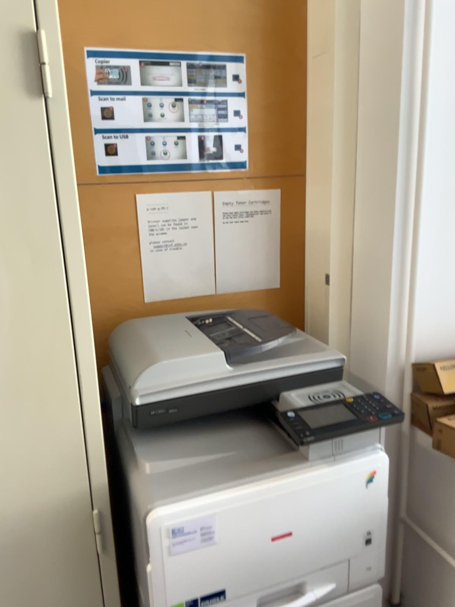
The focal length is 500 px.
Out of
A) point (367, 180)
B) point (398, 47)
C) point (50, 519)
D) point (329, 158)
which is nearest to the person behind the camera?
point (50, 519)

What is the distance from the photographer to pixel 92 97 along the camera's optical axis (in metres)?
1.24

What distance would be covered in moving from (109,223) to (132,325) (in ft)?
1.01

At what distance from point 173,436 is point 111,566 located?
0.27 m

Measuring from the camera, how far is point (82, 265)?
2.77ft

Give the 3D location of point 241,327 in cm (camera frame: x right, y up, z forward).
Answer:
(4, -7, 117)

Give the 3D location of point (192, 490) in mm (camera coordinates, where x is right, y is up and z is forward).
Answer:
(-60, -339, 879)

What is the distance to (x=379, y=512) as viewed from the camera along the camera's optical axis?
102 cm

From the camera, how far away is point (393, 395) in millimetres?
1293

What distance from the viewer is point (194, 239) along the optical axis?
4.64ft

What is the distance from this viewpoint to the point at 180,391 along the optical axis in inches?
38.9

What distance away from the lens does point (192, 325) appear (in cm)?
120

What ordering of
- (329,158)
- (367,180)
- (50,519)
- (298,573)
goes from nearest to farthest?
1. (50,519)
2. (298,573)
3. (367,180)
4. (329,158)

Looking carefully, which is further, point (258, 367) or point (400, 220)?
point (400, 220)

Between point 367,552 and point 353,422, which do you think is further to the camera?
point 367,552

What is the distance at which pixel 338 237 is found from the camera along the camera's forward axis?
4.25ft

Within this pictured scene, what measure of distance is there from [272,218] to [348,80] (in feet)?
1.39

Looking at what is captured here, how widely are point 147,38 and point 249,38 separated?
0.28 metres

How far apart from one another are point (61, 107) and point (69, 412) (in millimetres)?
499

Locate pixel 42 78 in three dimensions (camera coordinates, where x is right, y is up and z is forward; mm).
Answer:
(-272, 323, 744)

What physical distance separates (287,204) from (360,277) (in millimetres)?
324

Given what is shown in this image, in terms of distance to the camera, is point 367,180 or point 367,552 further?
point 367,180

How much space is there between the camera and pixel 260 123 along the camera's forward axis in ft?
4.63
